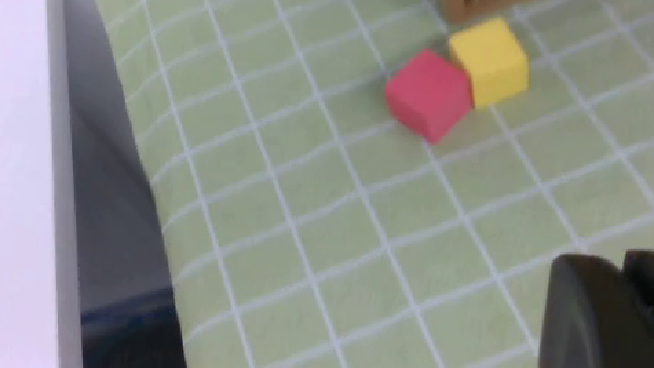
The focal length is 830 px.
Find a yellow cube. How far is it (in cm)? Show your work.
Location: (486, 50)
Opposite edges: (477, 27), (505, 97)
Size in pixels = √((505 - 477)² + (97 - 27)²) = 75 px
Actual size ≈ 4.7 cm
Distance from the camera = focal length · actual size / size in pixels = 830 · 4.7 / 75 = 52.0 cm
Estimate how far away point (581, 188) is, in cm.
47.5
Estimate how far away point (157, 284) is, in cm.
120.1
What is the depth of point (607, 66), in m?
0.514
